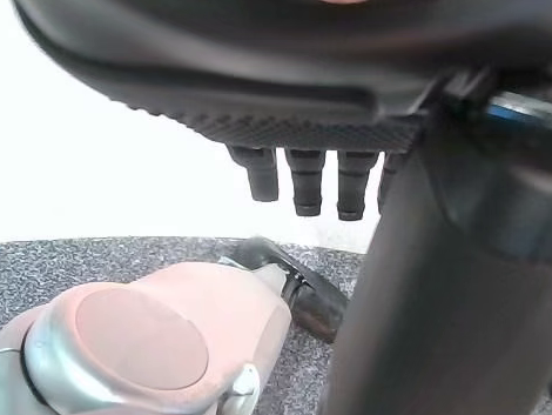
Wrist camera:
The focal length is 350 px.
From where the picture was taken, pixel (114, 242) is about 49 centimetres away.
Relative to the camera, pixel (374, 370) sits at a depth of 6 centimetres.
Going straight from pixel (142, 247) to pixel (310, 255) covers 22 centimetres.
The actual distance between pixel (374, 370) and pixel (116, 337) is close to 13 centimetres.
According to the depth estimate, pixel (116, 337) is 16 centimetres from the camera.
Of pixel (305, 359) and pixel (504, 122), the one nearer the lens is pixel (504, 122).
